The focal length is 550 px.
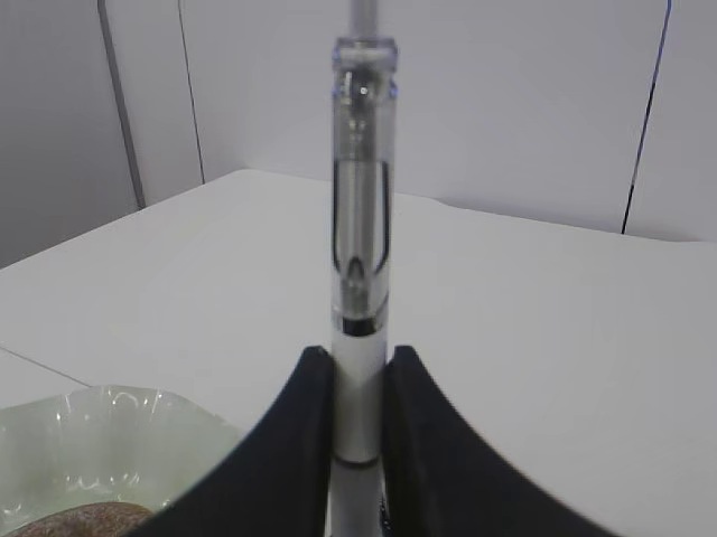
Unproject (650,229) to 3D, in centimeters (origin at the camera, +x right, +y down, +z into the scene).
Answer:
(41.5, -2.4, 79.4)

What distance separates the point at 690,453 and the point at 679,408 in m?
0.052

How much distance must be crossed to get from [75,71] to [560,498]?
1154 mm

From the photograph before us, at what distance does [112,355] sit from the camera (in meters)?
0.544

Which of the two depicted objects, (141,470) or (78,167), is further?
(78,167)

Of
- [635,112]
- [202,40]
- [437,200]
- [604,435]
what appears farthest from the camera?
[202,40]

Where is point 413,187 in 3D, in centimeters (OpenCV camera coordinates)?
(9.2, -10.3, 95.0)

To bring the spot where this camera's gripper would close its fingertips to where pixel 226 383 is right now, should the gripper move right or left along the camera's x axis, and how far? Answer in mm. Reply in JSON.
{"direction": "left", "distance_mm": 121}

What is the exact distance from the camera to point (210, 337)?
0.567 m

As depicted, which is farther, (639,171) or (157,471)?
(639,171)

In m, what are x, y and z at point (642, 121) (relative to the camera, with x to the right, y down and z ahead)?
(0.379, -0.169, 0.746)

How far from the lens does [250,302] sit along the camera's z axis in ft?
2.062

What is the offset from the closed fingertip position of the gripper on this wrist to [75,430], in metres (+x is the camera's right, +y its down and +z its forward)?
(-0.204, 0.107, 0.277)

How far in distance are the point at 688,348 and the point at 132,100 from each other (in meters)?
1.124

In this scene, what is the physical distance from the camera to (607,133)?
77.3 centimetres

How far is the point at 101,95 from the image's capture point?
3.856 ft

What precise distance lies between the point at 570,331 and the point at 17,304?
61.3 centimetres

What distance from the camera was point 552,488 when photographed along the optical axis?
39.0cm

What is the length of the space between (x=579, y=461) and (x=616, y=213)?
0.493 m

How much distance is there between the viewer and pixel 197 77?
1.080m

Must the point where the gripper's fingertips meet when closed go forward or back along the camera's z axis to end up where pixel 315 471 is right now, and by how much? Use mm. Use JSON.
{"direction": "back", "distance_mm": 45}

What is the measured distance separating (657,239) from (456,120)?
341 millimetres

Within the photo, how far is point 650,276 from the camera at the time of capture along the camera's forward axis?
2.201 ft

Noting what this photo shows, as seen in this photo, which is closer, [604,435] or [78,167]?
[604,435]

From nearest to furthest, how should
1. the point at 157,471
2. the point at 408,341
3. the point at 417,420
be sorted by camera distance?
the point at 417,420, the point at 157,471, the point at 408,341

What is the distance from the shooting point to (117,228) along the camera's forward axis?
2.736 ft

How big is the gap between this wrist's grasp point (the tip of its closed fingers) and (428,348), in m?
0.434
